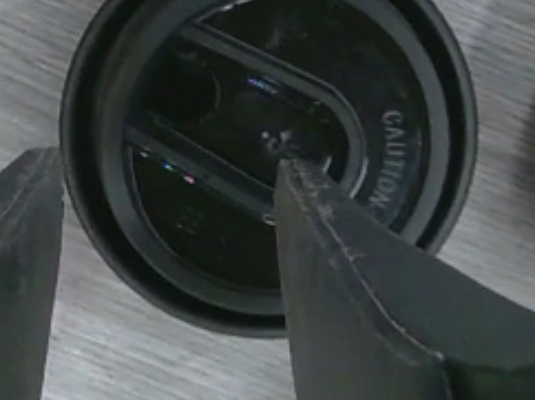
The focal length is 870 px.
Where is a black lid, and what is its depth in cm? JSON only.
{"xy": [261, 45], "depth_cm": 15.4}
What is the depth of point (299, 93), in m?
0.154
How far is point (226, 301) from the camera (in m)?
0.163
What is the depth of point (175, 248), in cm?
16.1
